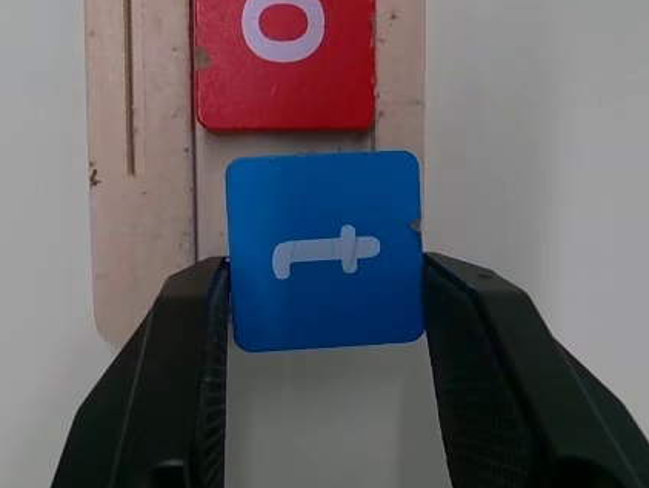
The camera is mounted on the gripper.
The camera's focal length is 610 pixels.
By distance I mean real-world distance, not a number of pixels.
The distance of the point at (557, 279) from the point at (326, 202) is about 6.0cm.
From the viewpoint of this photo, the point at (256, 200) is 8.8cm away.
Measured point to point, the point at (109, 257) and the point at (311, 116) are 4.2cm apart.
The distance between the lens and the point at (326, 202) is 8.9cm.
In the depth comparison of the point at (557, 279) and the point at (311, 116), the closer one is the point at (311, 116).
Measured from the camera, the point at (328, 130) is 10.2cm away.
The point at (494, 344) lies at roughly 7.2cm from the camera.
